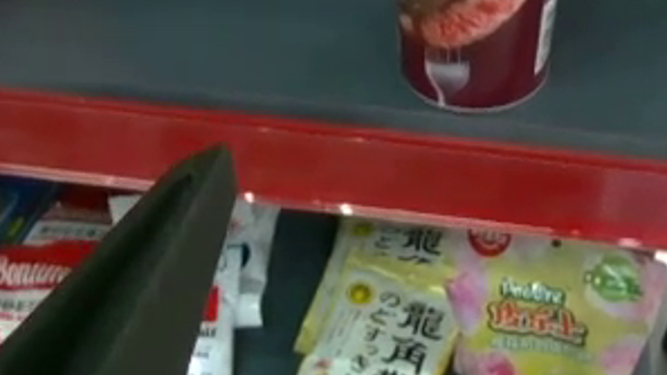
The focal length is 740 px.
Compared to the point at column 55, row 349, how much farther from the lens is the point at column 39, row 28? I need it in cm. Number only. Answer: 29.8
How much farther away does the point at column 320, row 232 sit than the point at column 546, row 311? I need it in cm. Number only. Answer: 25.7
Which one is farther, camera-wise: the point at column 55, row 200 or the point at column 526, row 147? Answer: point at column 55, row 200
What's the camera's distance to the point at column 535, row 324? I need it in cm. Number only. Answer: 56.3
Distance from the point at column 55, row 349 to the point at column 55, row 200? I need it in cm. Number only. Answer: 82.0
